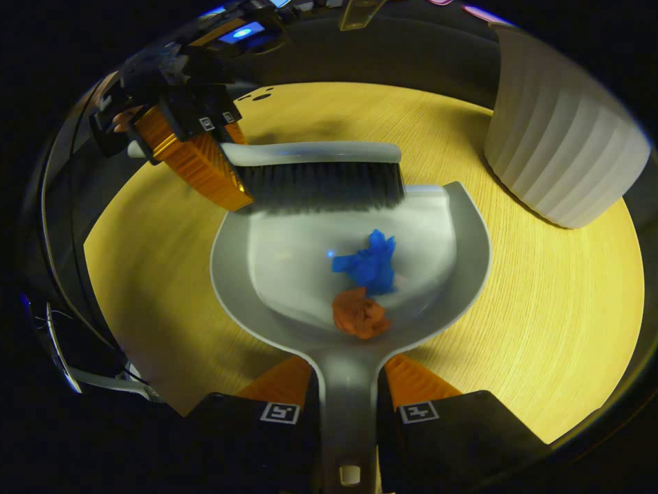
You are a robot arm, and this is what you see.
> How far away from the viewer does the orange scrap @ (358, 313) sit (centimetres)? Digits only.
13.9
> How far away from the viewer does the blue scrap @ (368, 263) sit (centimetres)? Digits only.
15.5
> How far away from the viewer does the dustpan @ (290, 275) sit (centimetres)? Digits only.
16.9
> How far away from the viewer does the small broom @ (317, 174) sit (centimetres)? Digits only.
15.6
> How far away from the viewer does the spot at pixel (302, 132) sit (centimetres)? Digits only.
28.5
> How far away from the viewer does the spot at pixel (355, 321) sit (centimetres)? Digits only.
13.7
